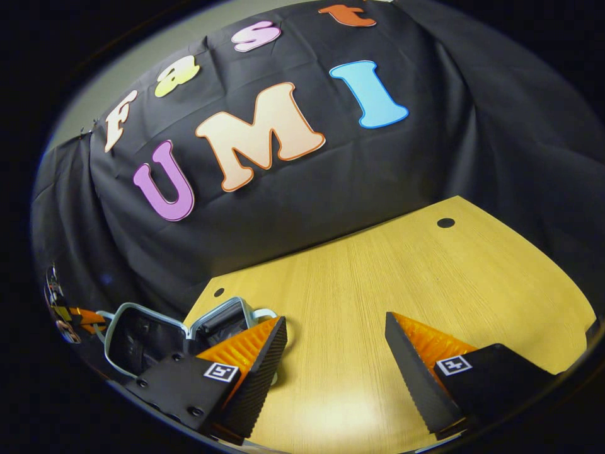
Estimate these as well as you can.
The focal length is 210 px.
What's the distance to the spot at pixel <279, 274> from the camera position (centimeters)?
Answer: 66.3cm
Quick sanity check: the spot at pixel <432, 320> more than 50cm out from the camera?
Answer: No
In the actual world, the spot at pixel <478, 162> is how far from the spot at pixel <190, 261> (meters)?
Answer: 1.243m
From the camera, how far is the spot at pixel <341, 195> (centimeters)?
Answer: 61.2cm
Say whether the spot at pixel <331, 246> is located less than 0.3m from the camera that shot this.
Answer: No
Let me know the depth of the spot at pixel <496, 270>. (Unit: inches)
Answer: 10.6in
